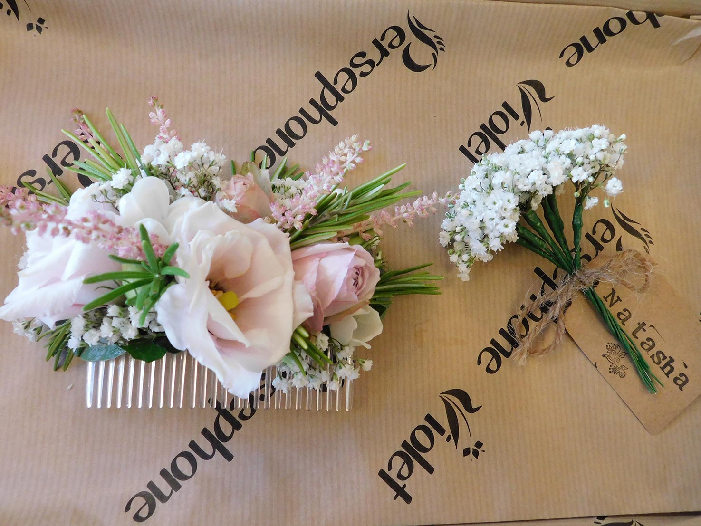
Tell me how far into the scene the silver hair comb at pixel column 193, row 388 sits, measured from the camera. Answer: 19.1 cm
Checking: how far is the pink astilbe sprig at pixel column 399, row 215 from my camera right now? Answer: 18.1 cm
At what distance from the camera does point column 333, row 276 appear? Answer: 15.8 cm
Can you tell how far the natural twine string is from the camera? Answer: 20.8 cm
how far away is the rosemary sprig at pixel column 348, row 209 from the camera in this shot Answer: 17.3 cm
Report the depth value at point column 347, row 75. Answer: 21.9 cm
